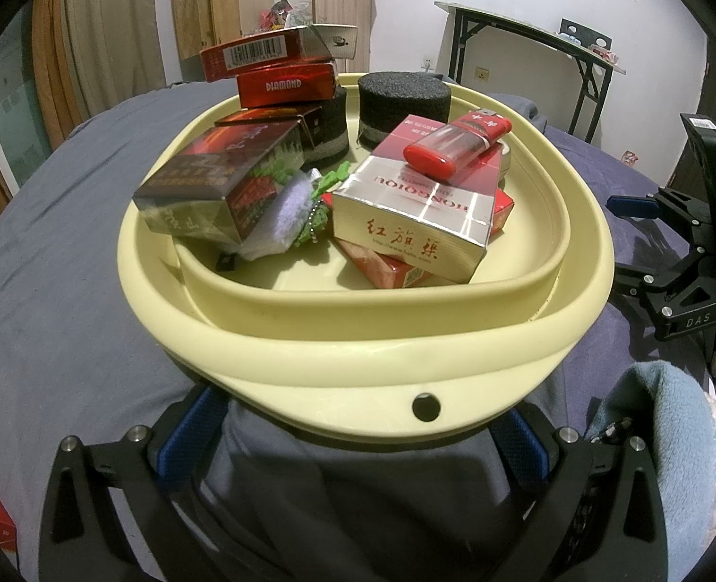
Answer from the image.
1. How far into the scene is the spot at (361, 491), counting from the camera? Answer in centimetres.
7.3 centimetres
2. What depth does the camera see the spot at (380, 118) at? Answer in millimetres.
143 millimetres
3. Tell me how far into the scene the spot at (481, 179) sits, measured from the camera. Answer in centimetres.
9.7 centimetres
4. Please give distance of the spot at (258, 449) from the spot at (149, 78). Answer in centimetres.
201.9 centimetres
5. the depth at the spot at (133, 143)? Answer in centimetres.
20.6 centimetres
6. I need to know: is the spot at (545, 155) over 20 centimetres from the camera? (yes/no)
No
